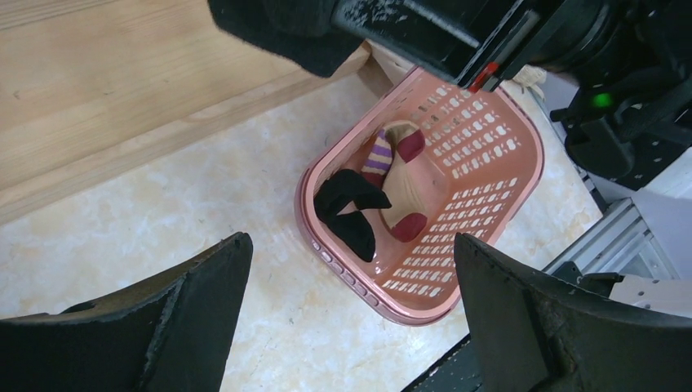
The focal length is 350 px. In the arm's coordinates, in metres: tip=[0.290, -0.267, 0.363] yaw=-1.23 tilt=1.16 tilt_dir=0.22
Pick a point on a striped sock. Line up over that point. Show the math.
Striped sock: pixel (398, 175)
Going straight down, the gripper lands at: (279, 278)
Error right in the image ≈ 0.159 m
Error up in the image ≈ 0.146 m
Image right, in the arm's axes = (cos(yaw), sin(yaw)) = (cos(-1.23), sin(-1.23)) = (0.334, -0.942)
Image up, in the arm's axes = (-sin(yaw), cos(yaw)) = (0.942, 0.334)
Move = error right * image right + error up * image up = 0.159 * (0.334, -0.942) + 0.146 * (0.942, 0.334) = (0.191, -0.101) m
New position = tip + move = (0.290, -0.267) + (0.191, -0.101) = (0.481, -0.368) m
Distance to move = sqrt(0.191^2 + (-0.101)^2) = 0.216 m
Lined up to begin with (within 0.02 m)? 0.216 >= 0.02, so no
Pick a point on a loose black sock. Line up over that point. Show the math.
Loose black sock: pixel (354, 232)
Going straight down, the gripper lands at: (279, 278)
Error right in the image ≈ 0.096 m
Error up in the image ≈ 0.062 m
Image right, in the arm's axes = (cos(yaw), sin(yaw)) = (cos(-1.23), sin(-1.23)) = (0.334, -0.942)
Image up, in the arm's axes = (-sin(yaw), cos(yaw)) = (0.942, 0.334)
Move = error right * image right + error up * image up = 0.096 * (0.334, -0.942) + 0.062 * (0.942, 0.334) = (0.090, -0.070) m
New position = tip + move = (0.290, -0.267) + (0.090, -0.070) = (0.380, -0.337) m
Distance to move = sqrt(0.090^2 + (-0.070)^2) = 0.114 m
Lined up to begin with (within 0.02 m)? 0.114 >= 0.02, so no
